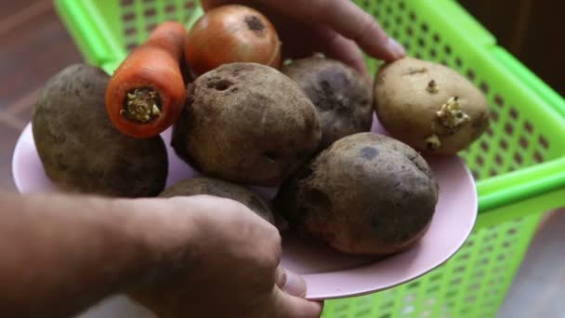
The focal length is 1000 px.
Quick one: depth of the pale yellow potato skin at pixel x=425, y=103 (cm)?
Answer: 66.5 centimeters
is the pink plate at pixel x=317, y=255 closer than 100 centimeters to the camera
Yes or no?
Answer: yes
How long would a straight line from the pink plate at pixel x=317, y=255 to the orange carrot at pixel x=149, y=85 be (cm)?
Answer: 14.8 centimeters
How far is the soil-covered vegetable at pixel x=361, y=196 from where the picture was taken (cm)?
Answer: 59.7 centimeters
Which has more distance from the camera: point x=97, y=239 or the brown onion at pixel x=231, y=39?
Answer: the brown onion at pixel x=231, y=39
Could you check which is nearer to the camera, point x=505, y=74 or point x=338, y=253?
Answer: point x=338, y=253
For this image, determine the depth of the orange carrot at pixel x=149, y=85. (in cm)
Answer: 60.7 centimeters
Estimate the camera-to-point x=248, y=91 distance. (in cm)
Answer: 60.3 centimeters
